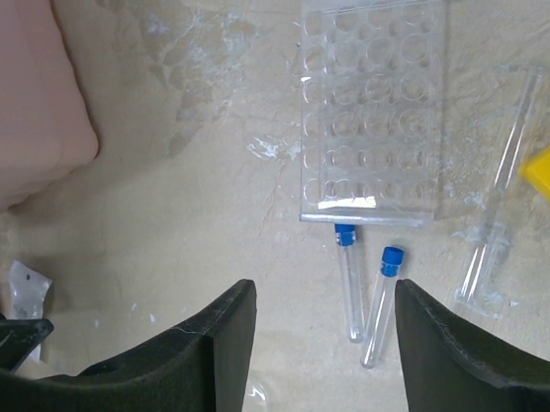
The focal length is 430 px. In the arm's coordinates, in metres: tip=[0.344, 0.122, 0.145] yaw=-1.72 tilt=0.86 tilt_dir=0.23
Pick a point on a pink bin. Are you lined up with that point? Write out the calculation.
Pink bin: at (5, 137)
Spot straight below the gripper: (411, 246)
Error right in the image ≈ -0.244 m
Error up in the image ≈ 0.069 m
Image right, in the arm's axes = (cos(yaw), sin(yaw)) = (cos(-1.72), sin(-1.72)) = (-0.149, -0.989)
Image up, in the arm's axes = (-sin(yaw), cos(yaw)) = (0.989, -0.149)
Move = error right × image right + error up × image up = -0.244 × (-0.149, -0.989) + 0.069 × (0.989, -0.149) = (0.105, 0.231) m
Goal = tip + move = (0.344, 0.122) + (0.105, 0.231) = (0.449, 0.353) m
Length of the move = √(0.105² + 0.231²) = 0.254 m
Lined up (within 0.02 m)? 0.254 ≥ 0.02, so no
